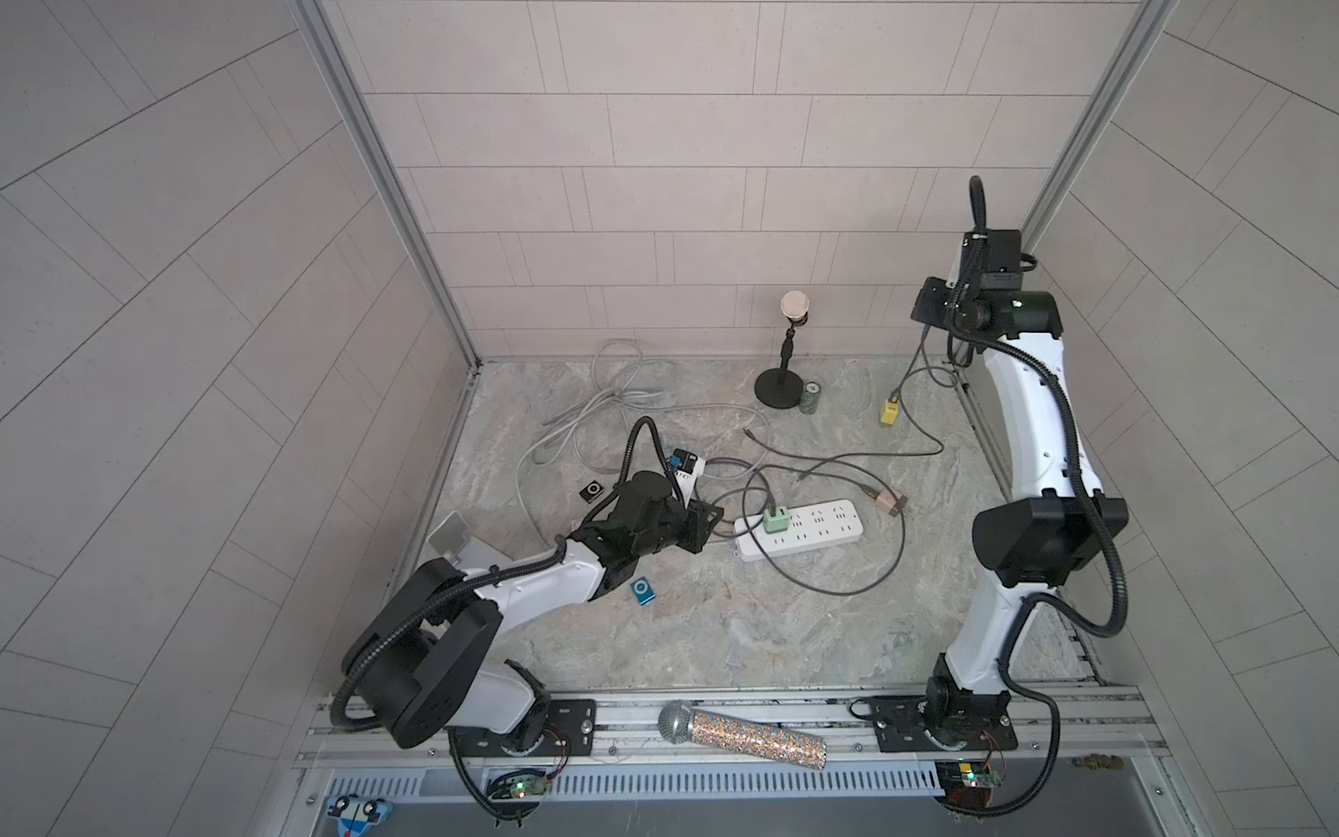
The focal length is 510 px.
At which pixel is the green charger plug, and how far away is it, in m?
(776, 522), 0.880 m
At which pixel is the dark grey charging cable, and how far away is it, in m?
(826, 465), 1.022 m
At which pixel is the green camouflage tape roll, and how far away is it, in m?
(811, 392), 1.066 m
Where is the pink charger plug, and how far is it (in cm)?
(892, 503), 94.6 cm
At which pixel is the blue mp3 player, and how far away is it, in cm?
(643, 591), 85.4 cm
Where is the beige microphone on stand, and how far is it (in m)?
(779, 388), 1.138 m
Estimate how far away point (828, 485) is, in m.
1.001
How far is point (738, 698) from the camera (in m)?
0.767
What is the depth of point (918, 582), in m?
0.879
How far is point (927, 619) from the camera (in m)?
0.842
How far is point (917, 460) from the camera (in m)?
1.035
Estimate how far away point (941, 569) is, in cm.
89.2
